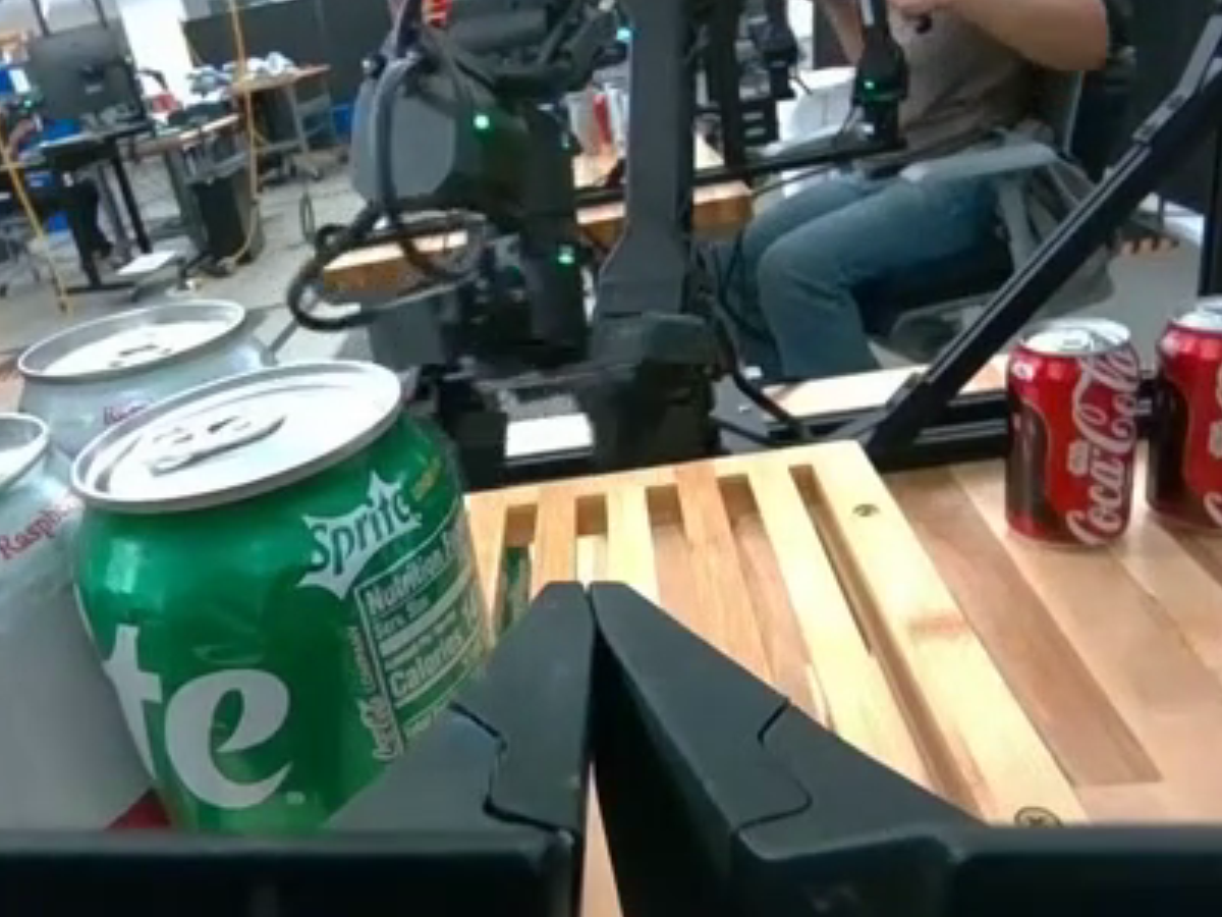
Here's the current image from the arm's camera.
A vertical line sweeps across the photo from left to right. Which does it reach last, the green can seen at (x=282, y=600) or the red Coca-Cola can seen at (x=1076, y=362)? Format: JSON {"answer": "the red Coca-Cola can"}
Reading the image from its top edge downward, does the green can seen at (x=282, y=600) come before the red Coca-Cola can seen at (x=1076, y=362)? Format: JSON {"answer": "no"}
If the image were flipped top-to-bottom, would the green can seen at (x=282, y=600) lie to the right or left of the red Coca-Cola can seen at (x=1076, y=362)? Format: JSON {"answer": "left"}
